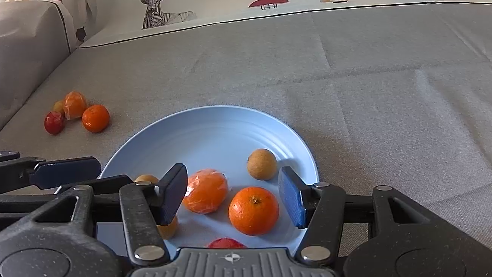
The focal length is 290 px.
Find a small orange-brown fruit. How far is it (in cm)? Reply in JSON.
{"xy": [262, 165], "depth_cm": 23.6}
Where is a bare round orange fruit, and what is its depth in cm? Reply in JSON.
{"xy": [253, 211], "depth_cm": 19.2}
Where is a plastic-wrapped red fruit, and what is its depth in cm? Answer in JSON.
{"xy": [54, 119], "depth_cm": 34.9}
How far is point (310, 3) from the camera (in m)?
0.52
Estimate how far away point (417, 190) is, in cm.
19.9
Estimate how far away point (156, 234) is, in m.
0.07
